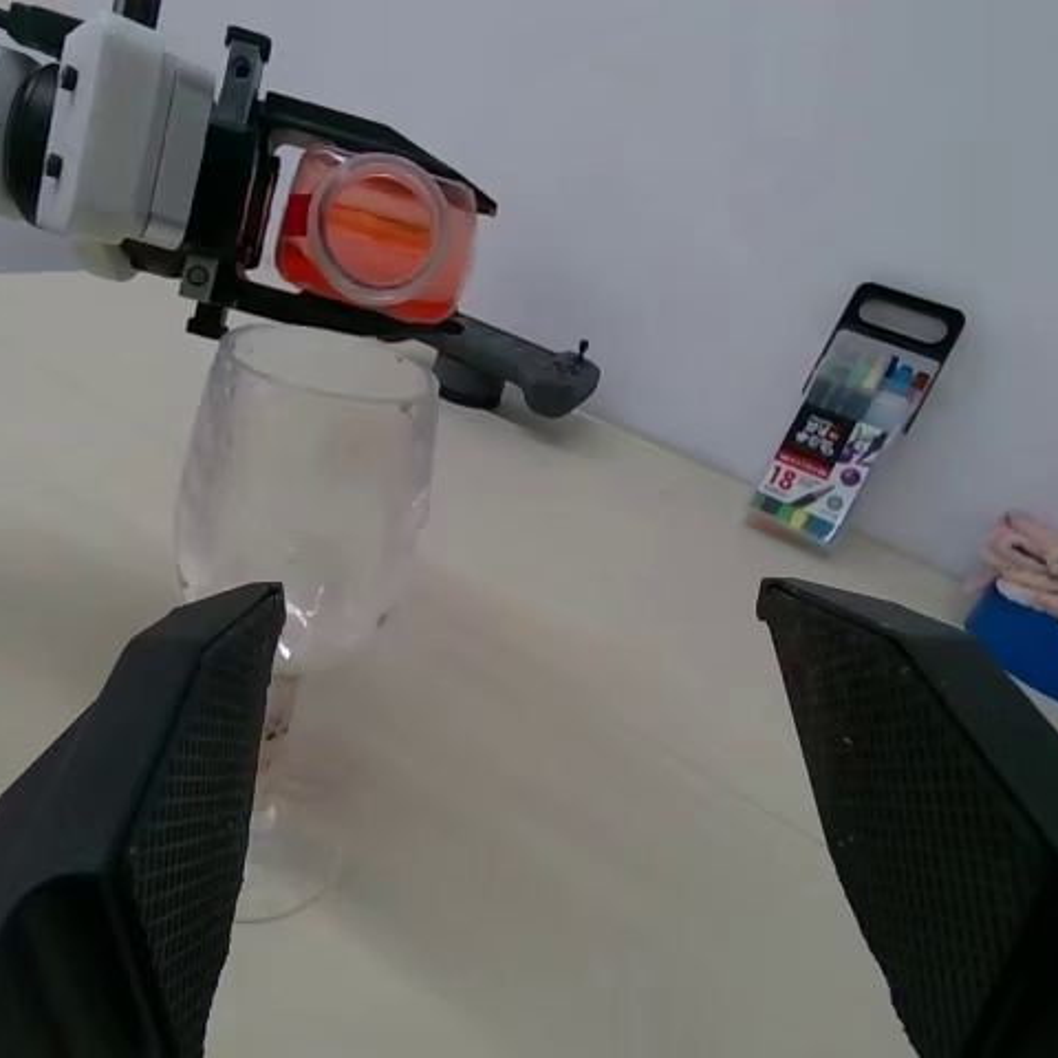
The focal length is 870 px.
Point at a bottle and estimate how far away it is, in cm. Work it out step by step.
Location: (375, 232)
Edges: (288, 204), (469, 259)
Size in pixels = √((469 - 288)² + (259 - 204)²) = 189 px
Actual size ≈ 5.5 cm
Distance = focal length · actual size / size in pixels = 870 · 5.5 / 189 = 25.3 cm
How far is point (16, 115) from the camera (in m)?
0.246
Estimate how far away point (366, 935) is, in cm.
26.8
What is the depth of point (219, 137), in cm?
24.1
